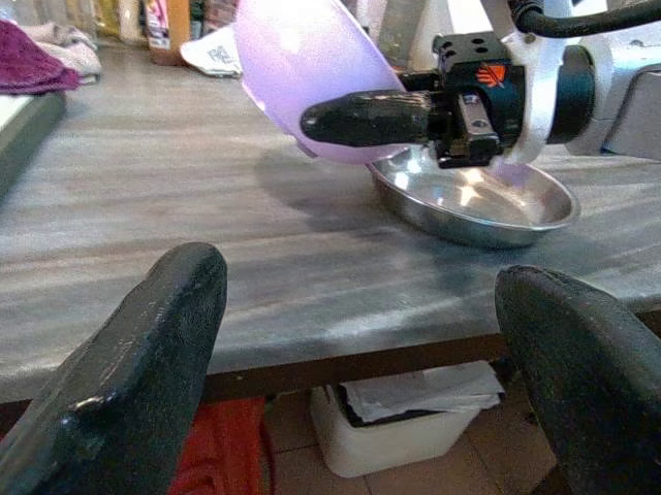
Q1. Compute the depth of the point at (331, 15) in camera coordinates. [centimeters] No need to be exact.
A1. Approximately 19cm.

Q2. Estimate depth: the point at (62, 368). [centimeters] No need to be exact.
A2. Looks like 6cm.

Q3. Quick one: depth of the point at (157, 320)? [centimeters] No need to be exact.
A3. That's 7cm.

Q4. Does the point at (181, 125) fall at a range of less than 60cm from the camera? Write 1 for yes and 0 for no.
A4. 1

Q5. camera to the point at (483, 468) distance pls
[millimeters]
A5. It's 926mm away.

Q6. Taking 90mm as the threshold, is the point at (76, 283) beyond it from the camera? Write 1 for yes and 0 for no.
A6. 1

